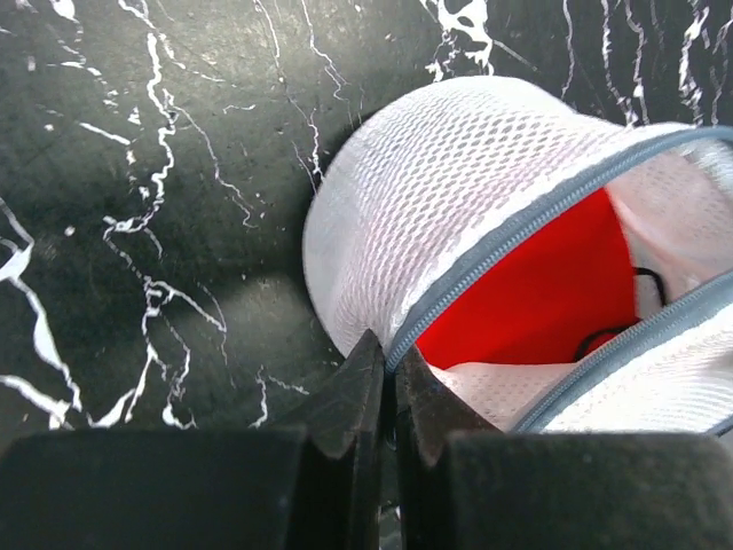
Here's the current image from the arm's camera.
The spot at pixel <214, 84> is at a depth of 209 millimeters.
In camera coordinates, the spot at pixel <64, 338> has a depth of 211 millimeters.
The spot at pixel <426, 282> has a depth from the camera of 126 millimeters.
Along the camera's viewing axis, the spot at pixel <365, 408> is 87 millimeters out.
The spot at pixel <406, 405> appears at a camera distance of 89 millimeters.
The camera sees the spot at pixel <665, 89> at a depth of 297 millimeters.
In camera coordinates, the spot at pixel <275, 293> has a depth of 239 millimeters.
